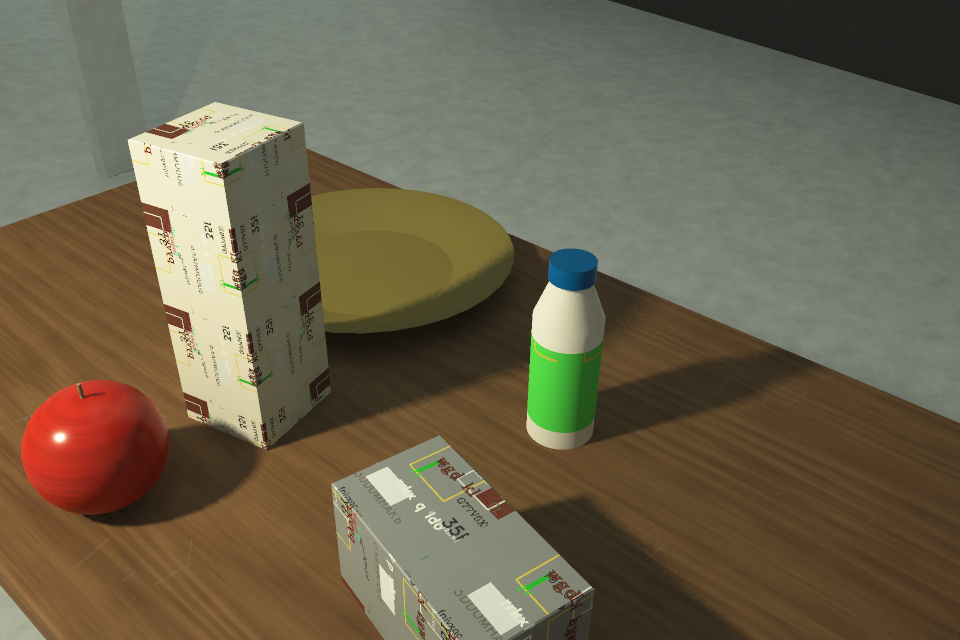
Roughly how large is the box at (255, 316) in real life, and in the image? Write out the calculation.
Actual size ≈ 22.2 cm
Edges: (209, 104), (282, 435)
Apparent size = √((282 − 209)² + (435 − 104)²) = 339 px
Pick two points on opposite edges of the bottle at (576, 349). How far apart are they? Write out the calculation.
Actual size ≈ 4.5 cm
Edges: (531, 346), (601, 351)
Apparent size = √((601 − 531)² + (351 − 346)²) = 70 px
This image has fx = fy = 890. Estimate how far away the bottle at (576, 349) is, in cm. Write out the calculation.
Distance = focal length × actual size ÷ apparent size = 890 × 4.5 ÷ 70 = 57.2 cm
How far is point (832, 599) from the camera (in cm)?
50.1
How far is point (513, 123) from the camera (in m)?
3.359
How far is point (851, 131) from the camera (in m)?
3.337
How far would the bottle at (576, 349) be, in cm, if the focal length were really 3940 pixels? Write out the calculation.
Distance = focal length × actual size ÷ apparent size = 3940 × 4.5 ÷ 70 = 253.3 cm
